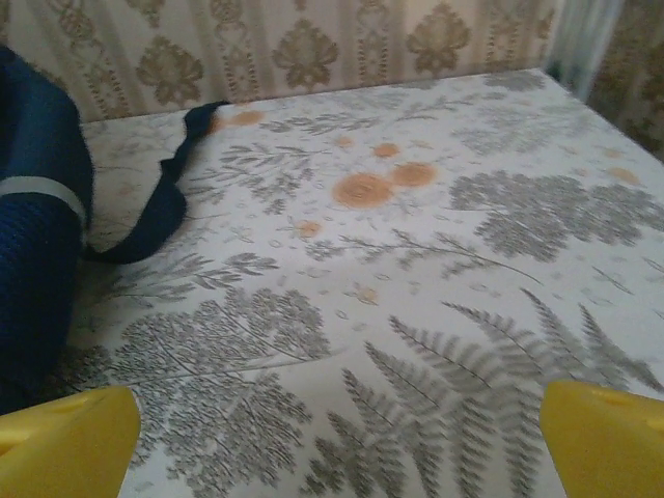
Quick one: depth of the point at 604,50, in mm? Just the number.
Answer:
409
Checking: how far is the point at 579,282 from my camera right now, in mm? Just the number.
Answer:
214
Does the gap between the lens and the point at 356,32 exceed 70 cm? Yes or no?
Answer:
no
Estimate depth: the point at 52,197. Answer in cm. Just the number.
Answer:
18.1
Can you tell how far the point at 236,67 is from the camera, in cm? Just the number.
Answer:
42.1
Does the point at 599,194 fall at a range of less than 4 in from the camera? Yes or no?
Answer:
no
